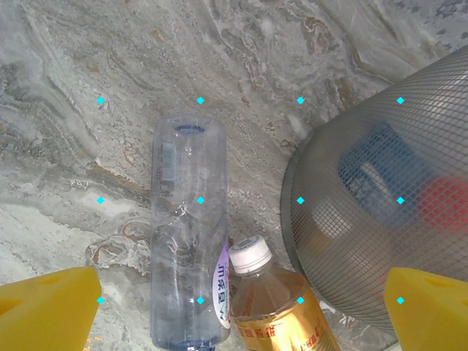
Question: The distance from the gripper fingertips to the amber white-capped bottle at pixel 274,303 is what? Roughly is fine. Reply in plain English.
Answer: My estimate: 12 centimetres.

